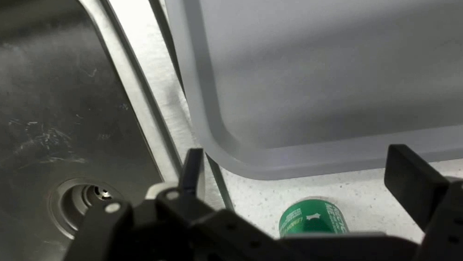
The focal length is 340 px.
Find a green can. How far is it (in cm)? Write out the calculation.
Position in the image: (314, 215)
Edges: (280, 218), (342, 214)
Size in pixels = sqrt((342 - 280)**2 + (218 - 214)**2) = 62 px
Physical size ~ 5.1 cm
Distance = focal length * physical size / size in pixels = 340 * 5.1 / 62 = 28.0 cm
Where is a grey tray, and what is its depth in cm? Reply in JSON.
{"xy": [349, 56], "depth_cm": 24.2}
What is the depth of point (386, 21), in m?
0.231
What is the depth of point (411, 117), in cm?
25.9
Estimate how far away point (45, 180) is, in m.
0.458
